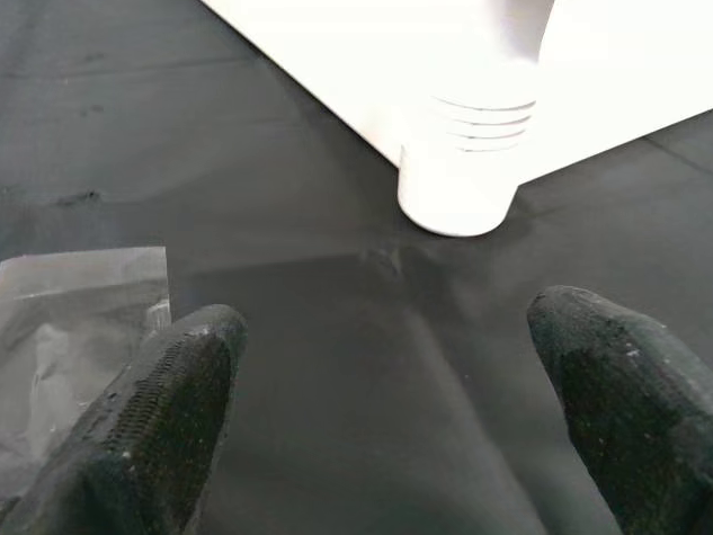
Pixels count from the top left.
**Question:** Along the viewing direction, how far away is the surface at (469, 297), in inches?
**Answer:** 7.2 inches

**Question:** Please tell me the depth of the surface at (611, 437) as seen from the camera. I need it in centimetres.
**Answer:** 7.2 centimetres

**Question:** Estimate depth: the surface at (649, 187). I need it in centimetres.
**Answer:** 24.5 centimetres

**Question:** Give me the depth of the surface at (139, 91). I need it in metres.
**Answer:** 0.293 metres

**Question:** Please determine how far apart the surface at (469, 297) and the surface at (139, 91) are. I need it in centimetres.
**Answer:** 24.8 centimetres

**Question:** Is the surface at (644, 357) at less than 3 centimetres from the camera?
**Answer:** no

